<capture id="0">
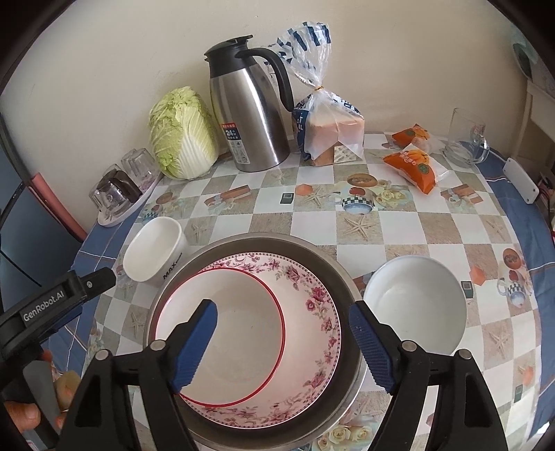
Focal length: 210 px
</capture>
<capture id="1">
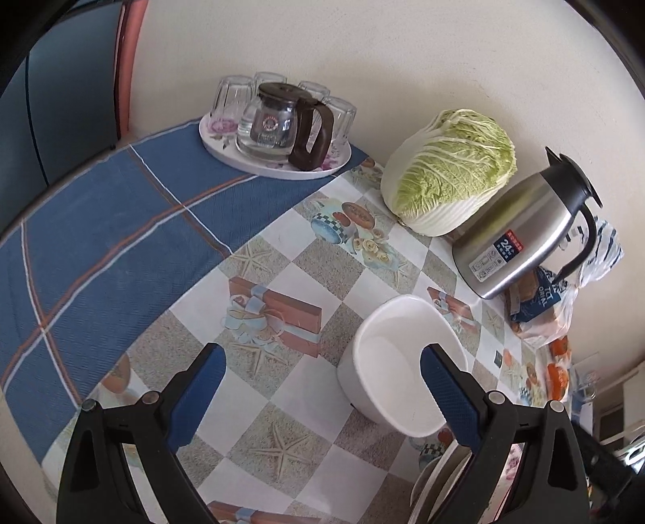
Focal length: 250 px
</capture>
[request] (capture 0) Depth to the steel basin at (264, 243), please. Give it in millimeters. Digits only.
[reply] 238
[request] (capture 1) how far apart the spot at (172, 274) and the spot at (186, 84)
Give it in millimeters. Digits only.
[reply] 766
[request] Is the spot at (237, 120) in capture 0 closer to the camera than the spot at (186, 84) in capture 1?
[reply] Yes
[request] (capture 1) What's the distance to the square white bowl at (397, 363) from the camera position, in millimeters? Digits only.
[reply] 235
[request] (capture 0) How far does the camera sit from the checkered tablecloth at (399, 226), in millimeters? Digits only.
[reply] 274
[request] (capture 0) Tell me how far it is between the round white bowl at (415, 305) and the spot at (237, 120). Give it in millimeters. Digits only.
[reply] 392
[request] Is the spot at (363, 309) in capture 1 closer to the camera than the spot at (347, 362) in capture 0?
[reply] No
